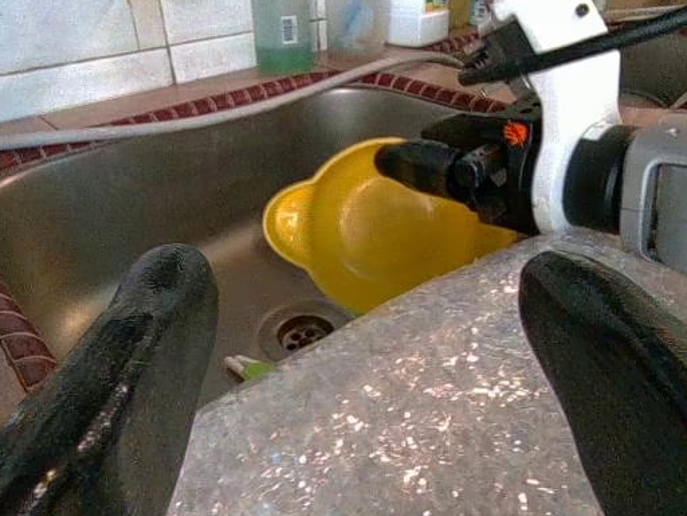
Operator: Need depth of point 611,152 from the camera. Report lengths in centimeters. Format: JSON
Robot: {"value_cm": 22.4}
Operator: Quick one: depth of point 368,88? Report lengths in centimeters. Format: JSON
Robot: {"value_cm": 55.3}
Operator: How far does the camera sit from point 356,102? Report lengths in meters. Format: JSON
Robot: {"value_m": 0.552}
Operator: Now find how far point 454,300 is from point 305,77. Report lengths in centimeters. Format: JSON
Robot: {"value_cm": 42.6}
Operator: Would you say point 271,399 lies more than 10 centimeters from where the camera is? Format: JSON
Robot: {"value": true}
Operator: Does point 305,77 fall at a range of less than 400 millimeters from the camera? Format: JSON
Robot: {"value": false}
